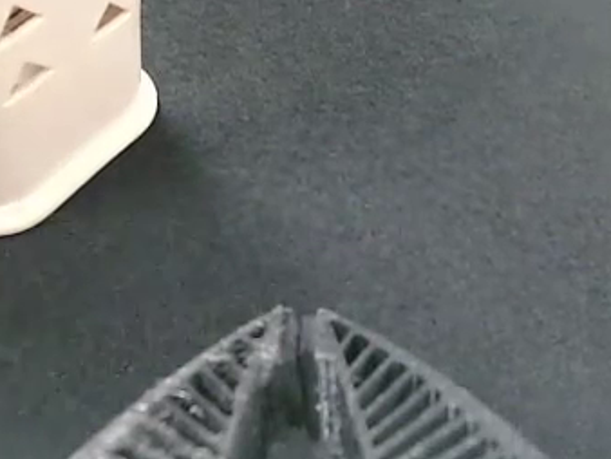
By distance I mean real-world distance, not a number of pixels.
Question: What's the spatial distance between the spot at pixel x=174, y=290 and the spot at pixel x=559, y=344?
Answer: 100 millimeters

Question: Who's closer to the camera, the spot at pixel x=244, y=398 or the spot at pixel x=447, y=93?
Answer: the spot at pixel x=244, y=398

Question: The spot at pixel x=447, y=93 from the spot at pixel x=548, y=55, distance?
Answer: 43 millimeters

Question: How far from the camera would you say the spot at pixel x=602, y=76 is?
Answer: 267 millimeters

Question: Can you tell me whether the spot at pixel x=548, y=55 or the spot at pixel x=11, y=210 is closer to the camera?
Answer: the spot at pixel x=11, y=210

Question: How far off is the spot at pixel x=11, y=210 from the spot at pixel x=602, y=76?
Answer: 187 millimeters

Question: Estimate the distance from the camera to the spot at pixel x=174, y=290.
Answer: 207 millimeters

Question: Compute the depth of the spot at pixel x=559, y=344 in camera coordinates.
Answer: 210 millimeters

